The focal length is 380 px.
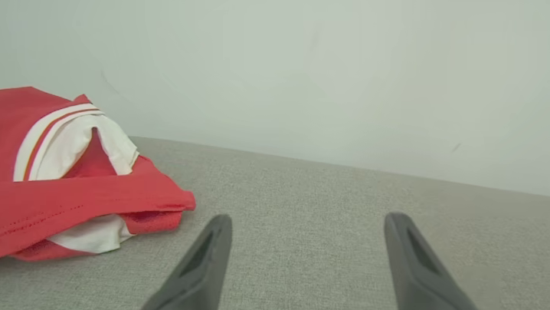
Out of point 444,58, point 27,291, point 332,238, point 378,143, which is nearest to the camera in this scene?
point 27,291

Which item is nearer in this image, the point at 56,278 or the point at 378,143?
the point at 56,278

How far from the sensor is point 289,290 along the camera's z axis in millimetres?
249

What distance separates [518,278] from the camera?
281 mm

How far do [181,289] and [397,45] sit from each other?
0.560 m

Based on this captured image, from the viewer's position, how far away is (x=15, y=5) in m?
0.594

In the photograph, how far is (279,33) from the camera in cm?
57.6

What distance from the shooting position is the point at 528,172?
2.004 ft

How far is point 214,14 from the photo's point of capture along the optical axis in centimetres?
57.6

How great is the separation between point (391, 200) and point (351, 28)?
0.294 m

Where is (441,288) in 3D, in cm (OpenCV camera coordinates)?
(3.7, 2.9, 7.6)

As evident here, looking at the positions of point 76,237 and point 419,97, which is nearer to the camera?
point 76,237

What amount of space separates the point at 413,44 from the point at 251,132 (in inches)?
11.06

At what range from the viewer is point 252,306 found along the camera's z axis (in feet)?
0.769

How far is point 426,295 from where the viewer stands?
7.6cm

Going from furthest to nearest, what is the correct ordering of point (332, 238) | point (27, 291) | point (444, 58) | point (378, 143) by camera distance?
point (378, 143)
point (444, 58)
point (332, 238)
point (27, 291)

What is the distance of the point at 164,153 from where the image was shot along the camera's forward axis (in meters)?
0.442

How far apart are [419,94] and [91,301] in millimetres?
528

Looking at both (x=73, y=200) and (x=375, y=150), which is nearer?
(x=73, y=200)

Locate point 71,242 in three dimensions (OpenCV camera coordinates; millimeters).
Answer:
(-139, 60, 256)

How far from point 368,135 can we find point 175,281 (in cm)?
56.3

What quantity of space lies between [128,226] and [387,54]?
17.79 inches

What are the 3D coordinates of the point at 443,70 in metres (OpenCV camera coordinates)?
(0.257, -0.128, 0.572)
